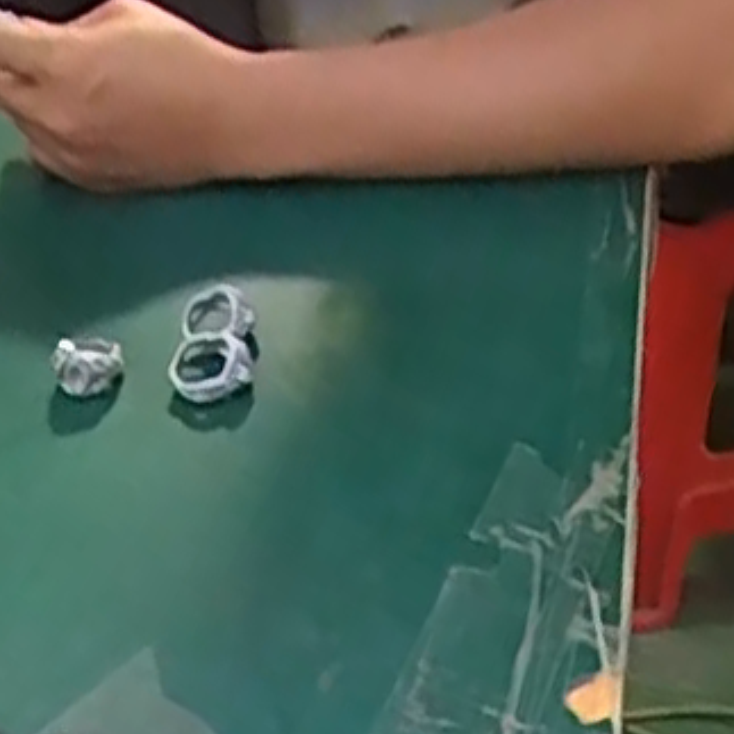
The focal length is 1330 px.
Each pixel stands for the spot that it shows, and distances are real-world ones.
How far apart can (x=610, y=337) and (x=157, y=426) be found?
173 millimetres

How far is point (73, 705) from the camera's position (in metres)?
0.390

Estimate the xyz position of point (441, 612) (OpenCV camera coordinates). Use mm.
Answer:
(23, 76, 412)

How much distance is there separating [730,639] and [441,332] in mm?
936

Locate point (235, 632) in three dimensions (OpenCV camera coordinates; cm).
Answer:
(-4.1, 8.2, 41.2)

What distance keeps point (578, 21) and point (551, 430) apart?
0.643ft

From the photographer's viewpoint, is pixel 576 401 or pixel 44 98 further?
pixel 44 98

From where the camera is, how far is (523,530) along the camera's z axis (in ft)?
1.425

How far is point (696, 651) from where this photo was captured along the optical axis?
133.4 cm

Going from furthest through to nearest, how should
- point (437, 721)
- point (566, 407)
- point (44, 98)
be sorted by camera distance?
1. point (44, 98)
2. point (566, 407)
3. point (437, 721)

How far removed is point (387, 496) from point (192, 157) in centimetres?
20.9

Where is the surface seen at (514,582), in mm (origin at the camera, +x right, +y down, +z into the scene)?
(47, 69, 420)

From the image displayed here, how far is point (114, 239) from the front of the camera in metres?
0.576

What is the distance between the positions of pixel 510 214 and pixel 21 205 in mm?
218

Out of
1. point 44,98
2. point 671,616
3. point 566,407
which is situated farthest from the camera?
point 671,616

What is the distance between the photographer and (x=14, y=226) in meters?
0.591

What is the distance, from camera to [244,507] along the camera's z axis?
17.86 inches

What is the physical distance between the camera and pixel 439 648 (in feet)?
1.315

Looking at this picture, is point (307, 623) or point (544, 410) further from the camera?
point (544, 410)

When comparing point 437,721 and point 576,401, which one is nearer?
point 437,721

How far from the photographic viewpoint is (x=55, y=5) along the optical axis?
1.956m

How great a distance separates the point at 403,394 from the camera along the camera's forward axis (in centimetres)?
49.3

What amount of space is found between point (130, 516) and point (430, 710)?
0.129 m
